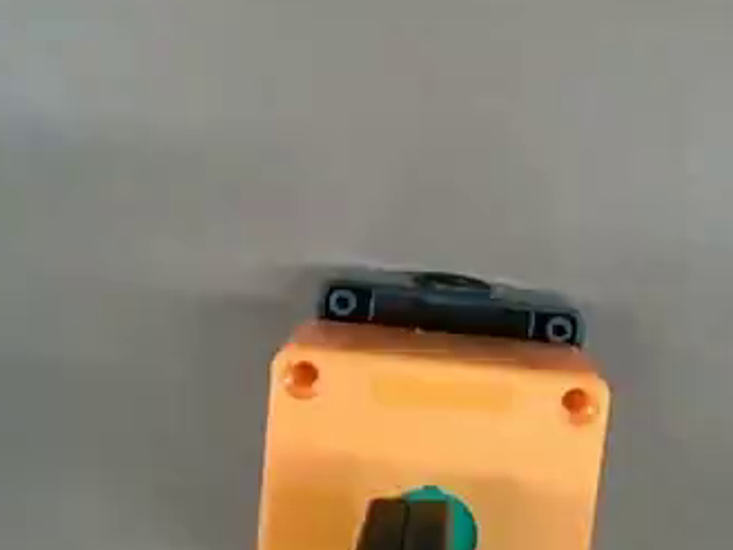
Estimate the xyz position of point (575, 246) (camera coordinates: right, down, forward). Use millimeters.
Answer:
(62, -8, 249)

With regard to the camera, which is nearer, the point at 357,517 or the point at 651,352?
the point at 357,517

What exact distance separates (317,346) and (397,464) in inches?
1.14

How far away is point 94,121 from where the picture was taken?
255 mm

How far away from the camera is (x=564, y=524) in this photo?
6.83 inches

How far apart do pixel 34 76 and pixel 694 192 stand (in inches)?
7.58

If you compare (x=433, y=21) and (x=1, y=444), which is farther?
(x=1, y=444)

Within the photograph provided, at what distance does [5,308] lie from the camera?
26.2 centimetres

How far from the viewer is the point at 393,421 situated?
0.174m

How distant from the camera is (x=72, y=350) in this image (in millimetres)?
262

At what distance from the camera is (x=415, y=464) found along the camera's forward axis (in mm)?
174

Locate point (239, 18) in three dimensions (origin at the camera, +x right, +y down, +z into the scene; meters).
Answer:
(-0.035, -0.073, 0.249)

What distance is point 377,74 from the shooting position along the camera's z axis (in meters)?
0.248

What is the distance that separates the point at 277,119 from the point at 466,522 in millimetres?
130

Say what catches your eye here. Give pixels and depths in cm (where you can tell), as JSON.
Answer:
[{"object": "green button", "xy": [466, 533]}, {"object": "orange button box", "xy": [346, 442], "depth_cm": 17.5}]

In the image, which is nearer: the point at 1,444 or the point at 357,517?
the point at 357,517

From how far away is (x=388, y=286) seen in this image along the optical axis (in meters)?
0.228
